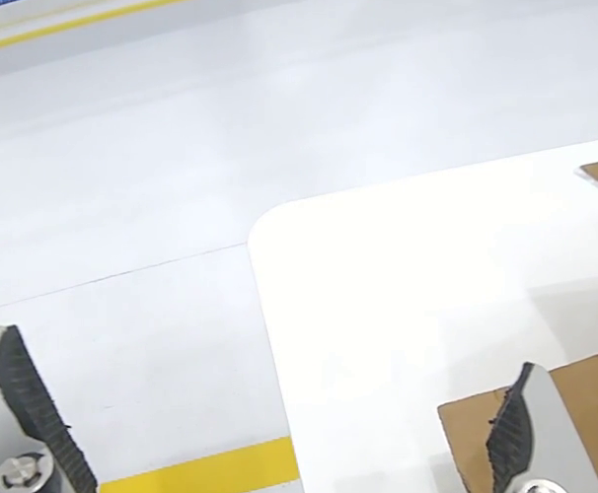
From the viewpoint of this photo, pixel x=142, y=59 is 209.5cm away.
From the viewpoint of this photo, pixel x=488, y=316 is 35.9cm away.
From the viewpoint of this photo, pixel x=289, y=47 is 203.6cm away.
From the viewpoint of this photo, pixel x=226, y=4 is 236.1cm away.
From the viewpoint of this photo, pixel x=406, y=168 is 151.2cm away.
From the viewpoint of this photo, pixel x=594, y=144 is 48.8cm away.
